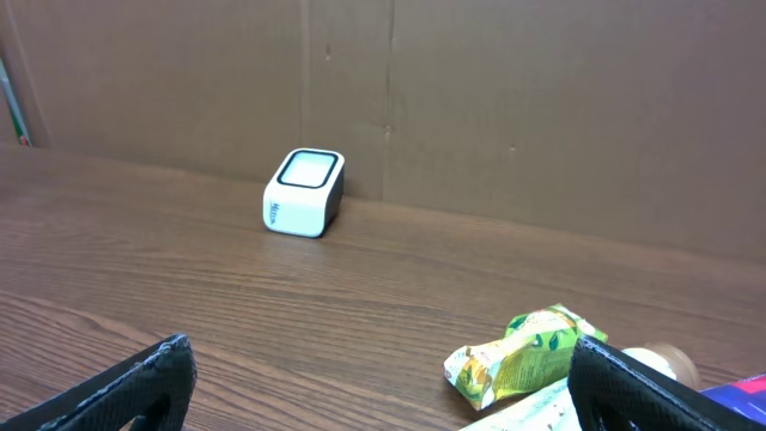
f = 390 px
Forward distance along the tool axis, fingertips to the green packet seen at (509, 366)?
0.14m more.

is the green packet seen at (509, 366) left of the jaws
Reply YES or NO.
NO

